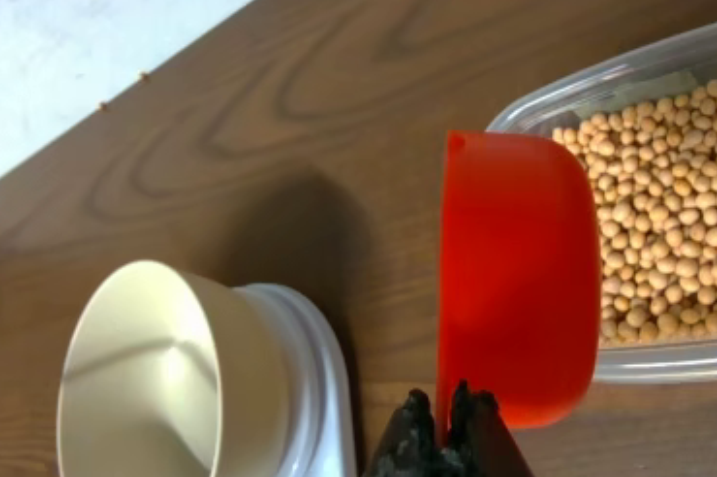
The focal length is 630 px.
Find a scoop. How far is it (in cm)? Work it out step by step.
Position in the image: (520, 247)
Edges: (440, 280), (599, 285)
Apparent size = sqrt((599 - 440)**2 + (285 - 280)**2) = 159 px
Real size ~ 2.9 cm
Distance = focal length * real size / apparent size = 630 * 2.9 / 159 = 11.5 cm
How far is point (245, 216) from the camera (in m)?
0.475
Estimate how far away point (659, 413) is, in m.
0.279
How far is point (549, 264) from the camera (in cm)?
10.8
